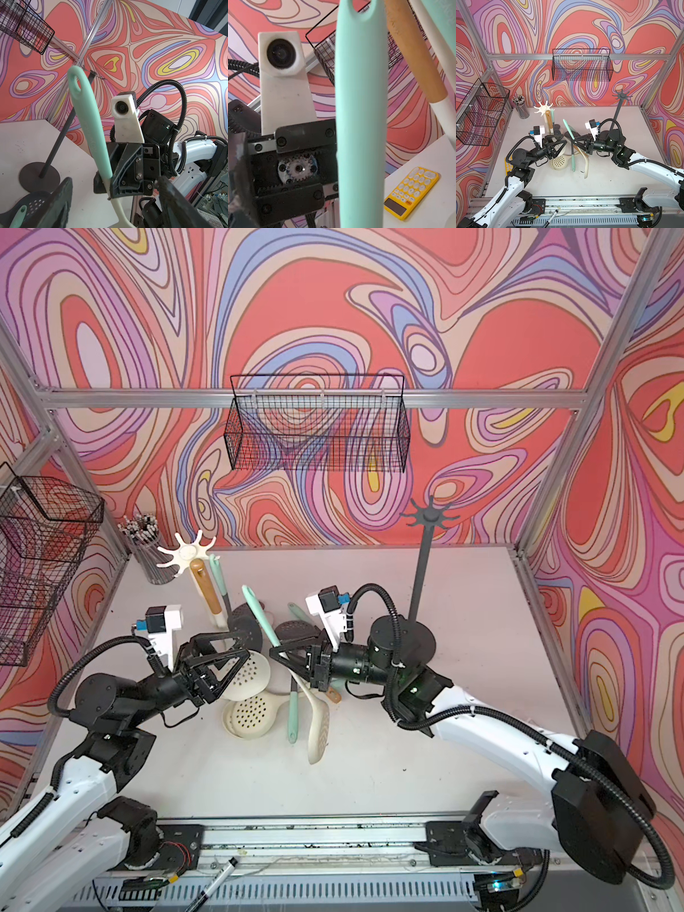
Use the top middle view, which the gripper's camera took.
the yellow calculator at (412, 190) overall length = 13.7 cm
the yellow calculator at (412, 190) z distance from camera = 54.5 cm
